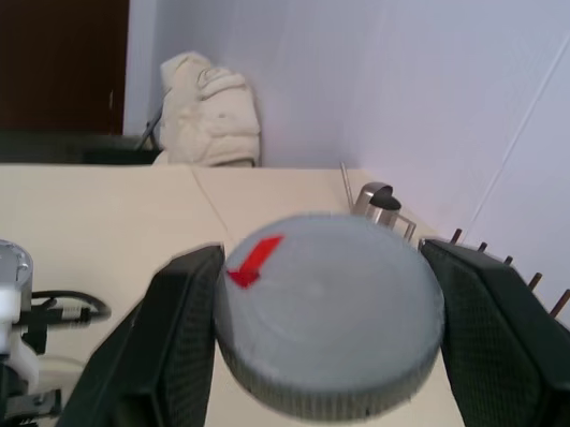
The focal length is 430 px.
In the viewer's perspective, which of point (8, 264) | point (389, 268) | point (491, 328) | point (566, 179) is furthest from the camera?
point (566, 179)

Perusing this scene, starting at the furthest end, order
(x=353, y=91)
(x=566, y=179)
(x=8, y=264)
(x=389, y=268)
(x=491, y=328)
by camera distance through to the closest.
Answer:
(x=353, y=91)
(x=566, y=179)
(x=8, y=264)
(x=389, y=268)
(x=491, y=328)

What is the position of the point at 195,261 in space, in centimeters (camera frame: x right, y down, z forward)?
(-1.9, 1.0, 9.0)

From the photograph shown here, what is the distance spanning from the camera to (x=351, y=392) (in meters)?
0.072

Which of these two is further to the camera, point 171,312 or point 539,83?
point 539,83

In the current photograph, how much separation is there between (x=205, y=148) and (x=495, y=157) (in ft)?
2.706

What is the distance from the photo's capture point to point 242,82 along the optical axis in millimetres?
1384

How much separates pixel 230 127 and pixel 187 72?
32.8 centimetres

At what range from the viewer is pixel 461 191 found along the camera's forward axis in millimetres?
751

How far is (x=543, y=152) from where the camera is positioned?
625 millimetres

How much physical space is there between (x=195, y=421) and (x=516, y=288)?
0.062m

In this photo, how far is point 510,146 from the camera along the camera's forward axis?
669 mm

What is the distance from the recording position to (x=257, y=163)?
1.405 metres

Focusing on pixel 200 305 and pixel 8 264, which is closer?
pixel 200 305

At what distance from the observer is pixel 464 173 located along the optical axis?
2.436 feet

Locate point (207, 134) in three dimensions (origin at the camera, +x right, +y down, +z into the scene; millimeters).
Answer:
(-230, -235, 1273)

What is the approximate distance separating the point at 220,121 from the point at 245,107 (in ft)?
0.334

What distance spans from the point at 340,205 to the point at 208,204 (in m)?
0.258

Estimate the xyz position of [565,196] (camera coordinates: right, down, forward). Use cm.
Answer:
(39.9, -2.4, 60.2)

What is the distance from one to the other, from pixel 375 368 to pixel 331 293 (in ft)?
0.058

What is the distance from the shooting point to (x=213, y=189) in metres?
0.721

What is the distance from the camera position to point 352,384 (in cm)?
7.3

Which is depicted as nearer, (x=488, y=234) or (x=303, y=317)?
(x=303, y=317)
